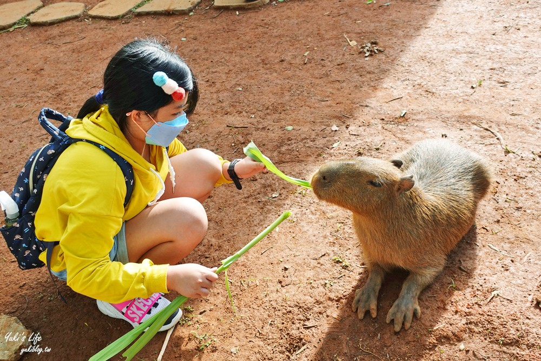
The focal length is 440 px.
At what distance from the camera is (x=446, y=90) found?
12.2 feet

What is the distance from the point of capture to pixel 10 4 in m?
7.03

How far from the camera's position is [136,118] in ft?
6.59

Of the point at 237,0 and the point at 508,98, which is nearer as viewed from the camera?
the point at 508,98

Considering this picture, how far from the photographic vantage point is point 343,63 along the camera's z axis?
170 inches

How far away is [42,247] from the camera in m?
2.10

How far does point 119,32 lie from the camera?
5730 mm

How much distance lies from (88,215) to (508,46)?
156 inches

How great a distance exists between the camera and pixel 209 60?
4.80 m

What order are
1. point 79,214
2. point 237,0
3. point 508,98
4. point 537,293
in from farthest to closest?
1. point 237,0
2. point 508,98
3. point 537,293
4. point 79,214

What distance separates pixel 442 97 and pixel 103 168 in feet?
9.38

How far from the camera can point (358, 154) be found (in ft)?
10.7

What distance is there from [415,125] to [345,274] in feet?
4.95

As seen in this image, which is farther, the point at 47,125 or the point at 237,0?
the point at 237,0

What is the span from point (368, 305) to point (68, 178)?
4.97ft

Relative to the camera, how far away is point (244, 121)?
3791mm

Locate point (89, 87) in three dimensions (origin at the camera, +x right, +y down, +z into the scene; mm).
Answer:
(-1920, -981, 4652)

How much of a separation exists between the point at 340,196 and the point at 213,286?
95 centimetres

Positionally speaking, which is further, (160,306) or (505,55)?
(505,55)

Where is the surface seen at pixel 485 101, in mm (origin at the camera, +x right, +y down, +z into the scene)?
(1719, -633, 3516)

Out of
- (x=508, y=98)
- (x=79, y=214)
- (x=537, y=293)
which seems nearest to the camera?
(x=79, y=214)

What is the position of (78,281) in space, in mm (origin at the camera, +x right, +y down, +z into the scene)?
(-803, 420, 1830)

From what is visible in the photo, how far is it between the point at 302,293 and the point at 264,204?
80cm
